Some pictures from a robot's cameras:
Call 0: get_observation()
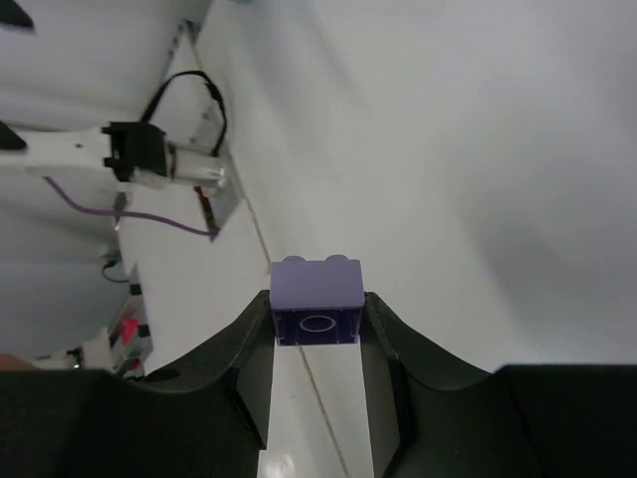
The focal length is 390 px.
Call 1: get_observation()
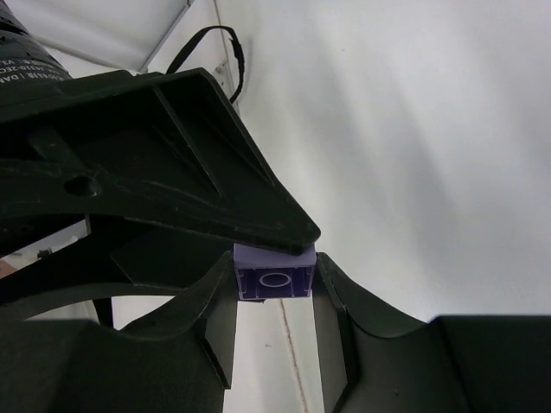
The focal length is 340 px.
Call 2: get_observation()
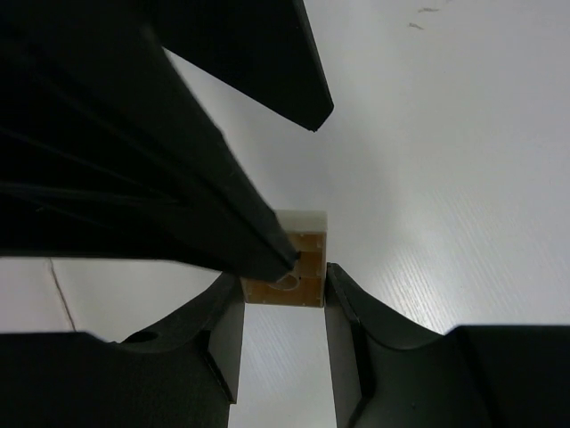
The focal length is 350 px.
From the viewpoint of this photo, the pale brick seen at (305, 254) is 0.121 m away.
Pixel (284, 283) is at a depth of 0.132 m.
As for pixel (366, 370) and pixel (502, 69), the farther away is pixel (502, 69).
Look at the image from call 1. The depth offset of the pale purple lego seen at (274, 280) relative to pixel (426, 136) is -0.215 m.
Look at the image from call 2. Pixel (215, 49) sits 0.112 m from the camera.
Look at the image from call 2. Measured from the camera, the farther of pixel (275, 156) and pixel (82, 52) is pixel (275, 156).
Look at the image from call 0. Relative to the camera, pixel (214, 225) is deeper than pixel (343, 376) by 0.217 m.
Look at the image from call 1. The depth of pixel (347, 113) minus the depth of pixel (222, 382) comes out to 0.330 m.
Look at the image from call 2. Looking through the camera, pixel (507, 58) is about 0.296 m away.
